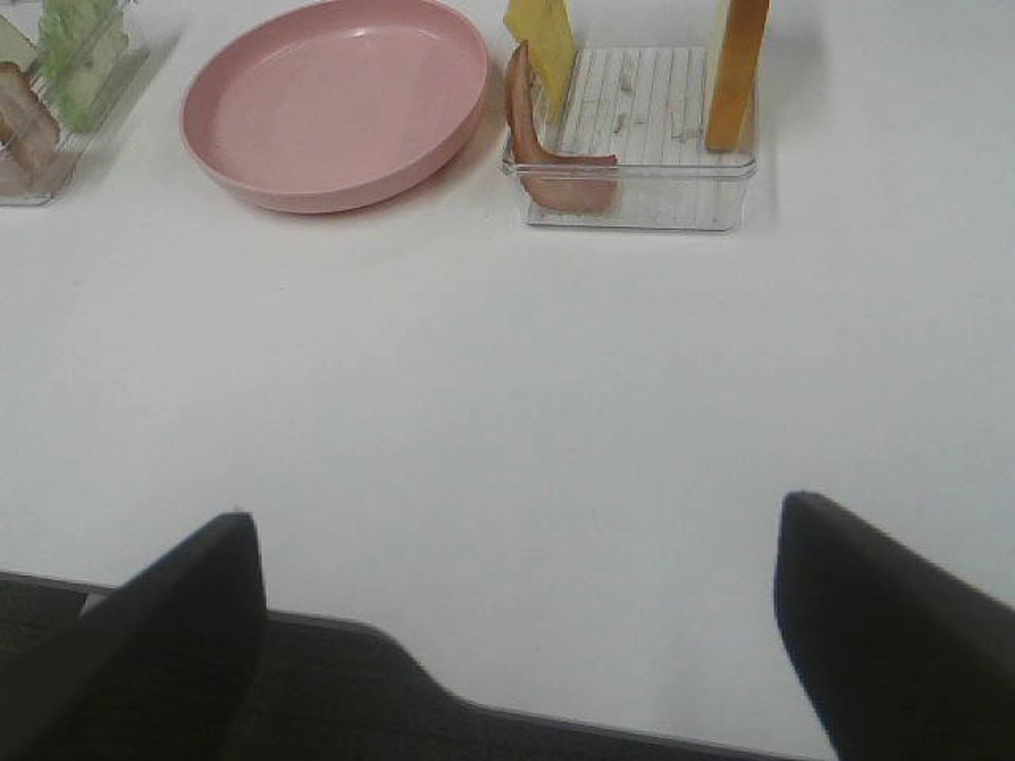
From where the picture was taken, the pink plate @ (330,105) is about 54 centimetres away.
